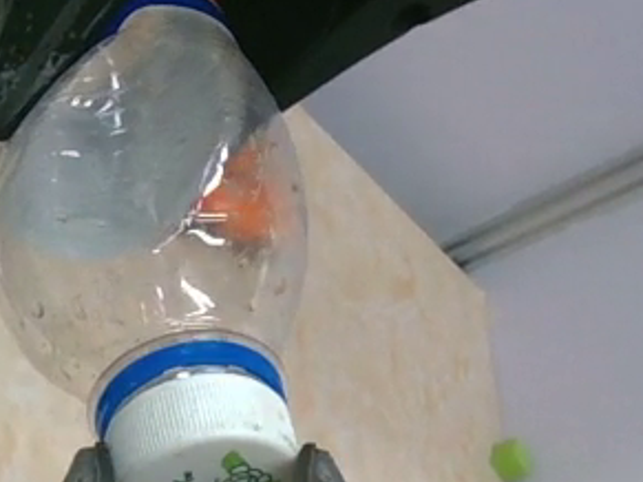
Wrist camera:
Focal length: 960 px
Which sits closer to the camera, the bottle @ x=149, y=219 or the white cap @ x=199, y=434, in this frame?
The white cap

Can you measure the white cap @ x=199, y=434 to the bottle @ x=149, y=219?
42 mm

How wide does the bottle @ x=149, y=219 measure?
57 mm

